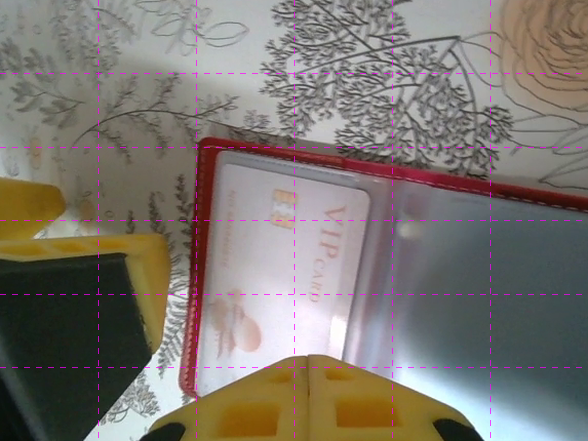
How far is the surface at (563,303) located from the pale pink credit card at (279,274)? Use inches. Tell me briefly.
Roughly 3.3 inches.
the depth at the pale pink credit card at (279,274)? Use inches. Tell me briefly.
Maybe 5.5 inches.
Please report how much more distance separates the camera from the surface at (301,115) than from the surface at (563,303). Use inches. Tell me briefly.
It's 1.4 inches farther away.
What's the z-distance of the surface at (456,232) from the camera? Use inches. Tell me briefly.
It's roughly 4.2 inches from the lens.
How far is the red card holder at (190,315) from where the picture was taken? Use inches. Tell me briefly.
It's roughly 6.5 inches from the lens.
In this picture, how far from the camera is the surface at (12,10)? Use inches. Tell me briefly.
Approximately 8.9 inches.
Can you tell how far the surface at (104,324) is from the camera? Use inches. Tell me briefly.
4.3 inches, roughly.
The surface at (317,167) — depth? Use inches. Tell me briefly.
About 5.0 inches.
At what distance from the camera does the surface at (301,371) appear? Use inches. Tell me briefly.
The surface at (301,371) sits about 3.2 inches away.
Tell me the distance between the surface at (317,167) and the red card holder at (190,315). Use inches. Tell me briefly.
I get 3.3 inches.
